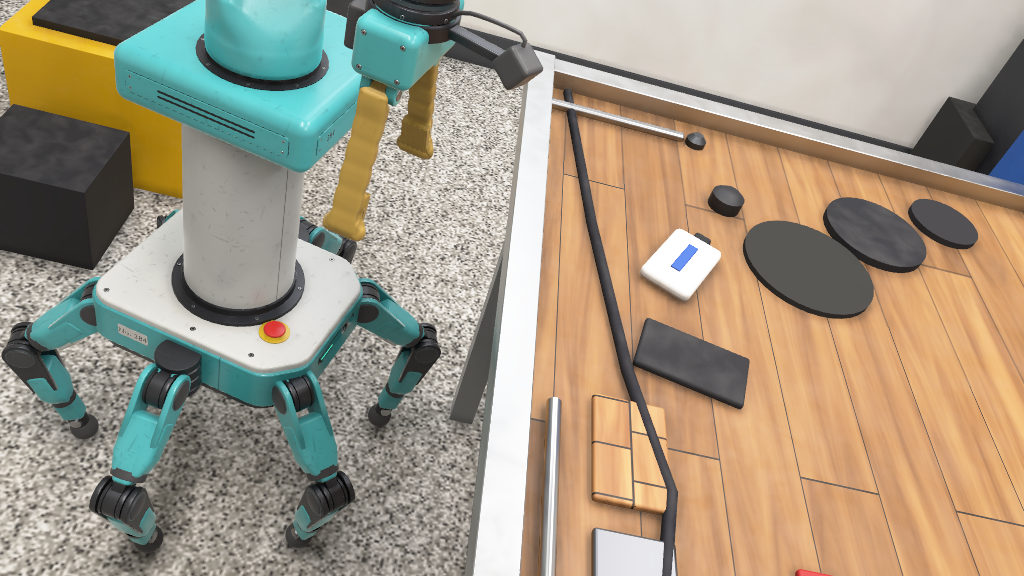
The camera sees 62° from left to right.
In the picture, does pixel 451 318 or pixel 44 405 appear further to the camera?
pixel 451 318

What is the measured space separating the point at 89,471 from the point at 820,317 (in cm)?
127.1

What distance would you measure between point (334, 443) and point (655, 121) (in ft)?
2.362

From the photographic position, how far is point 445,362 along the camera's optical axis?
6.320 feet

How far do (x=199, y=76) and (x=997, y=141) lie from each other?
98.45 inches

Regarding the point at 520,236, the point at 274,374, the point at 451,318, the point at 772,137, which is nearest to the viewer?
the point at 520,236

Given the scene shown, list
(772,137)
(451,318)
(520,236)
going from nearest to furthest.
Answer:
(520,236), (772,137), (451,318)

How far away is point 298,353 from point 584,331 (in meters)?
0.539

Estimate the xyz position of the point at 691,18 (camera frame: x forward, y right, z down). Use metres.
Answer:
(2.780, 0.588, -0.882)

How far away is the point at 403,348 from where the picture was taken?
64.72 inches

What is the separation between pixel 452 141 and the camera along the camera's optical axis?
256.6cm

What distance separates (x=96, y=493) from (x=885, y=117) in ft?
8.976

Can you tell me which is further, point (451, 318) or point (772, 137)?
point (451, 318)

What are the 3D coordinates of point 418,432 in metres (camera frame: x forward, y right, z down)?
(1.770, -0.195, 0.301)

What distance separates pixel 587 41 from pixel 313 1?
1.948 metres

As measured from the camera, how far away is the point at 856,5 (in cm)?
271.3

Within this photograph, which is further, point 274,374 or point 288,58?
point 274,374

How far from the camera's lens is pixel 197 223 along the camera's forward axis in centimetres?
121.8

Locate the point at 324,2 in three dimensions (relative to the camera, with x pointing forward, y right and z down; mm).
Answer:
(1049, -232, -353)

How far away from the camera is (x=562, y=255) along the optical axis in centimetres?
105.4

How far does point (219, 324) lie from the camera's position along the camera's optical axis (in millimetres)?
1312

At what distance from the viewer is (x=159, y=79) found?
104.4cm

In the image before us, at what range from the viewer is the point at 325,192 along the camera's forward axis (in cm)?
224.7
